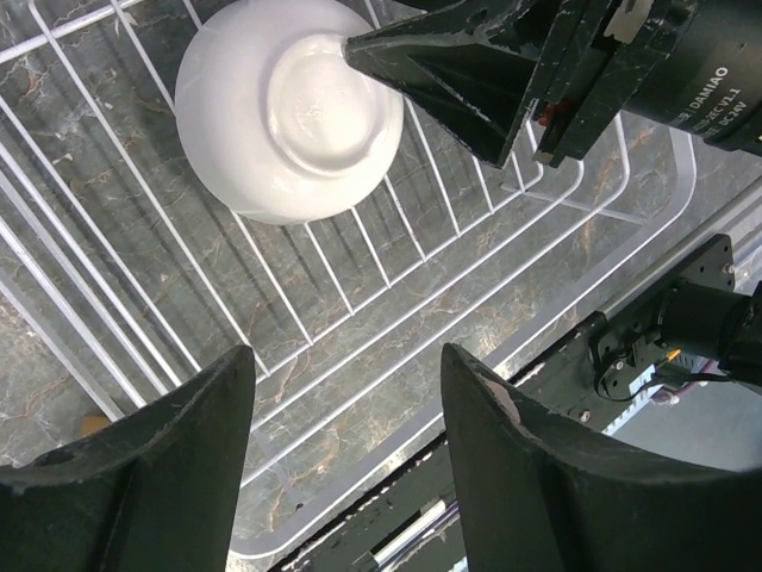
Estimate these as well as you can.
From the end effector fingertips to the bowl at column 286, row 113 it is 112 mm.
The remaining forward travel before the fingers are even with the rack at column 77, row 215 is 109 mm.
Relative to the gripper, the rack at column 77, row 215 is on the left.
